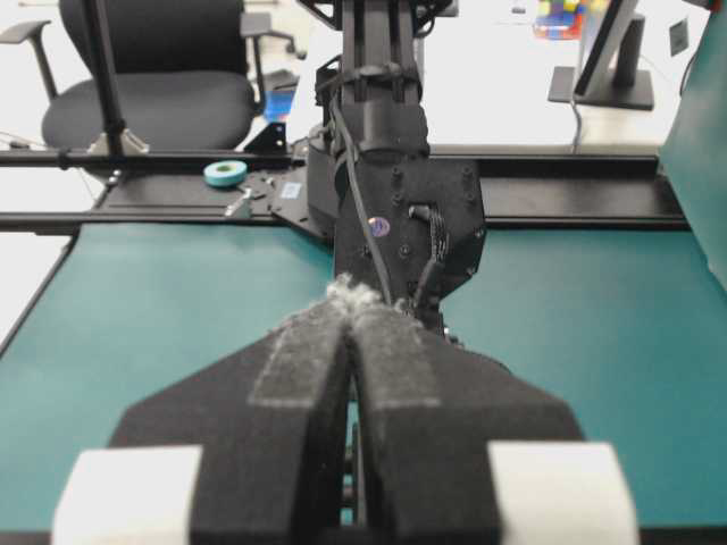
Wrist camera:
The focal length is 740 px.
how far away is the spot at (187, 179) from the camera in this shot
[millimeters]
748
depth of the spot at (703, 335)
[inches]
21.4
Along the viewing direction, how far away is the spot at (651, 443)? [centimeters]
44.3
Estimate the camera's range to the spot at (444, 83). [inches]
42.3
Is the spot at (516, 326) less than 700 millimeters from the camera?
yes
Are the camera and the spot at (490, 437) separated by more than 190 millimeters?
no
